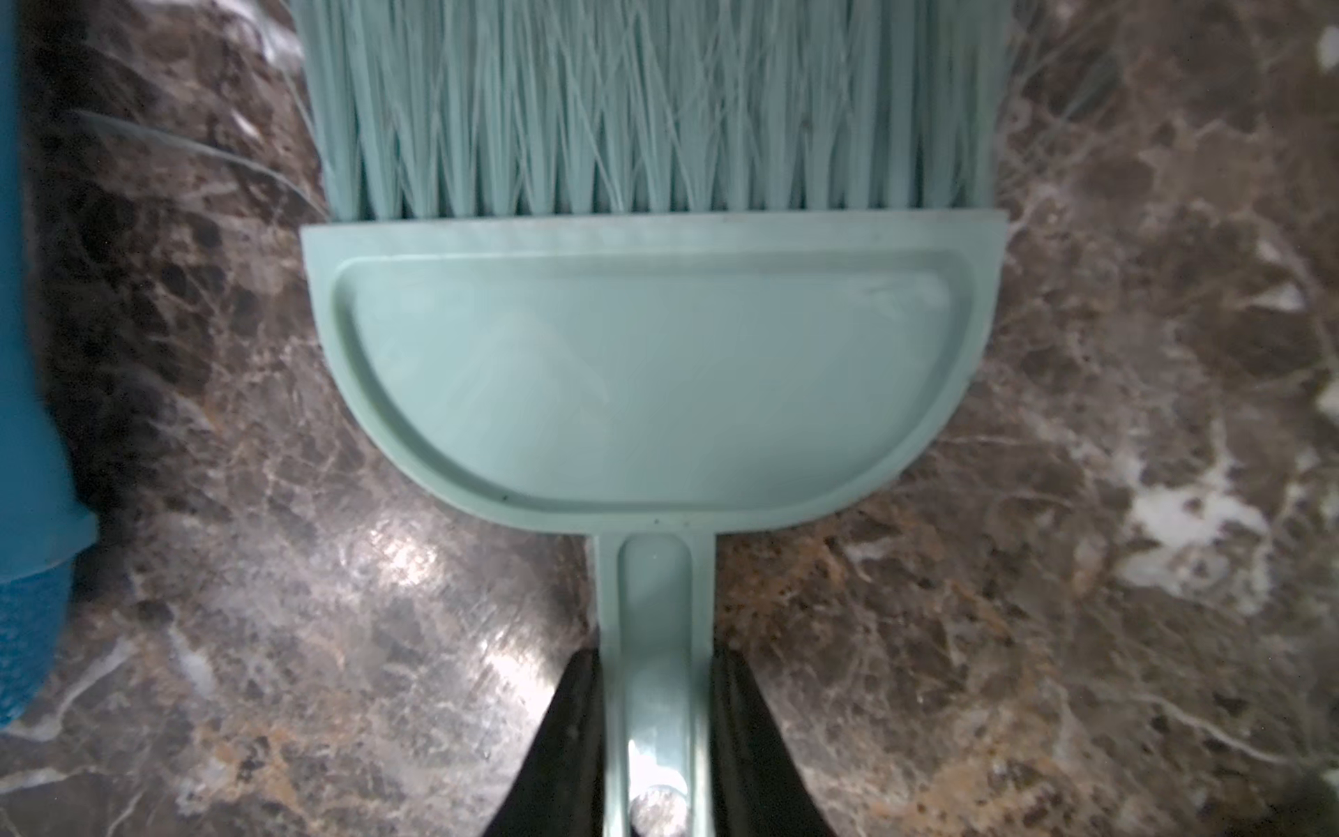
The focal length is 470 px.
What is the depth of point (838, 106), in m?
0.082
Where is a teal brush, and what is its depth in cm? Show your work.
Pixel: (657, 370)
Opposite edges: (358, 418), (947, 418)
Size in the image = 947 - 358 = 589 px
Physical size ≈ 11.0 cm
Depth = focal length × physical size / size in the image = 470 × 11.0 / 589 = 8.8 cm
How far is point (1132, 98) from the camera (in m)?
0.086
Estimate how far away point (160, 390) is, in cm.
9.5
